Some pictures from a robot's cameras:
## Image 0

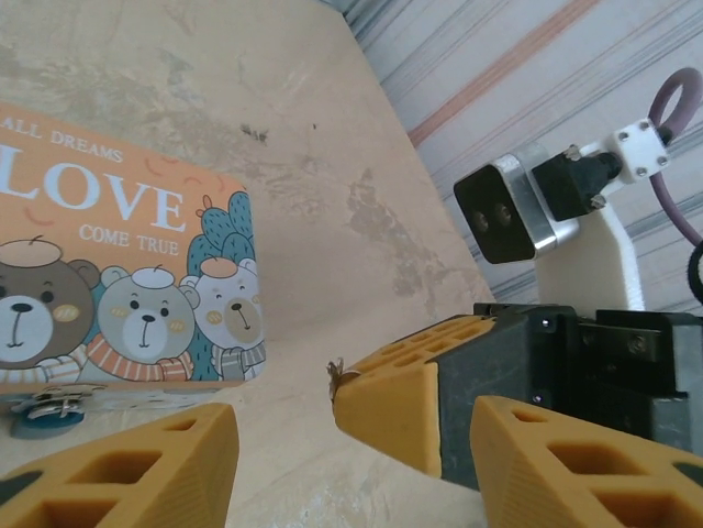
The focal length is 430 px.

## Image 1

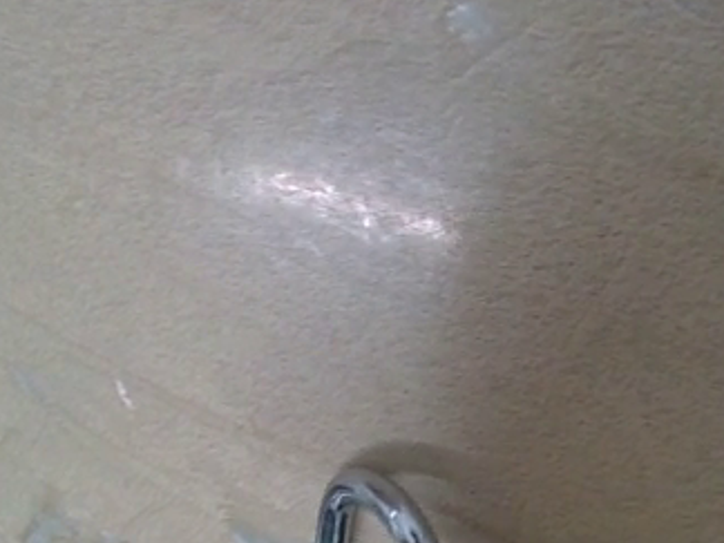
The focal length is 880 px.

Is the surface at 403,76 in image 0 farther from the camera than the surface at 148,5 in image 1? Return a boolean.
true
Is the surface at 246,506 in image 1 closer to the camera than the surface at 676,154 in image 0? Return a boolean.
true
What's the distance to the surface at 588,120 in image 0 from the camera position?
58.8 cm
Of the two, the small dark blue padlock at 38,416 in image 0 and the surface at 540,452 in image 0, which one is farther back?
the small dark blue padlock at 38,416 in image 0
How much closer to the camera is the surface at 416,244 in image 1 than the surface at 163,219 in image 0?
14.1 cm
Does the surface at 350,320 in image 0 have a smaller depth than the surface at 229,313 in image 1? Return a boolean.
false
